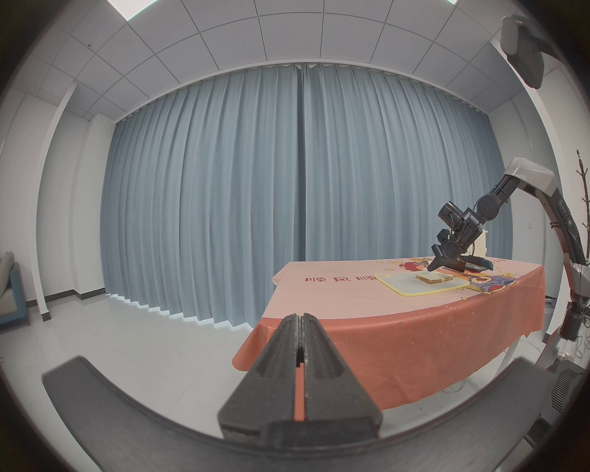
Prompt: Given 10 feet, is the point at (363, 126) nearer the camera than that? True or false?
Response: true

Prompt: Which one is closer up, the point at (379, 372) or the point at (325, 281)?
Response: point at (379, 372)

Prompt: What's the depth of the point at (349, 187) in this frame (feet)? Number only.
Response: 4.2

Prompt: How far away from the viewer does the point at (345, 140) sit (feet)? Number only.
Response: 4.2

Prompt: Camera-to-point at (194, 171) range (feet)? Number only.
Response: 4.4

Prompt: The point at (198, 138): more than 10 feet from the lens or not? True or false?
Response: false

